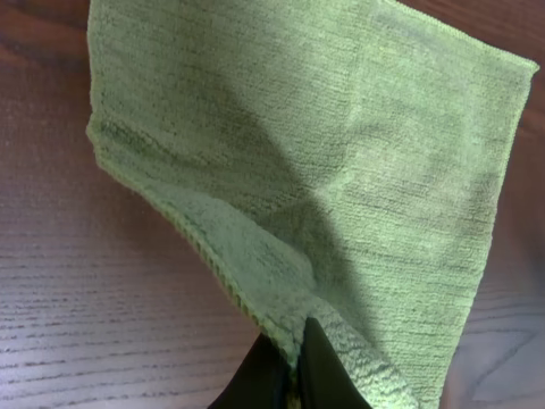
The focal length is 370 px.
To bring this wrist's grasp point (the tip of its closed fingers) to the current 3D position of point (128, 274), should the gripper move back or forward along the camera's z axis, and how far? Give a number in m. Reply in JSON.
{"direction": "forward", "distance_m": 0.092}

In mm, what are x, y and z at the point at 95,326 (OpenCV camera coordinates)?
(-86, 59, 182)

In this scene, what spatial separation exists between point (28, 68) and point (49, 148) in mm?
35

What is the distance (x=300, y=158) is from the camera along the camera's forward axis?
8.59 inches

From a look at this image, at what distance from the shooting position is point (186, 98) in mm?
193

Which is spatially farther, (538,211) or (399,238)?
(538,211)

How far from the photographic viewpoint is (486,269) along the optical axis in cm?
29.9

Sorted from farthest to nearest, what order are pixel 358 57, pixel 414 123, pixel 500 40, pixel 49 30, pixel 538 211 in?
pixel 538 211 > pixel 500 40 > pixel 414 123 > pixel 358 57 > pixel 49 30

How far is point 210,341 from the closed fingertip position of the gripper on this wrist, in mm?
125

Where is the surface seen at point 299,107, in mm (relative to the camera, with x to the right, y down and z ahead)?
(16, -57, 217)

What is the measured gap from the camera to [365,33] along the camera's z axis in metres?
0.233

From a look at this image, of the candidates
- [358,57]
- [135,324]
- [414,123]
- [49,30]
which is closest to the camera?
[49,30]

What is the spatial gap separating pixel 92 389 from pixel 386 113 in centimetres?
23.1

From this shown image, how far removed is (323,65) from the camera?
223mm

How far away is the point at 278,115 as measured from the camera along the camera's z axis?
0.698 ft

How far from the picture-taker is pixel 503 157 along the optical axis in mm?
295

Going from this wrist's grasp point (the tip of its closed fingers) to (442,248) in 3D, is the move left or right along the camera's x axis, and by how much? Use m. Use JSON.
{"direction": "right", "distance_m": 0.123}

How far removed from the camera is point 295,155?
21.7 cm

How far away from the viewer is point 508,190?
0.304m

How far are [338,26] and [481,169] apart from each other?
0.160 meters

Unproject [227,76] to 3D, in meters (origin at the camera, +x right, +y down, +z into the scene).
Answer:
(-0.024, -0.069, 0.201)

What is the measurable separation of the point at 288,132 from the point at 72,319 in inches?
5.80

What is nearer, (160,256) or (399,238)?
(160,256)

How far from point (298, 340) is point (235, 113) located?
0.492ft

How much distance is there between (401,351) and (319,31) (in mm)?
217

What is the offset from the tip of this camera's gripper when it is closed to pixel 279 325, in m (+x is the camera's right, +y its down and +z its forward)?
(-0.002, -0.006, -0.011)

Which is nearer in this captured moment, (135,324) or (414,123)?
(135,324)
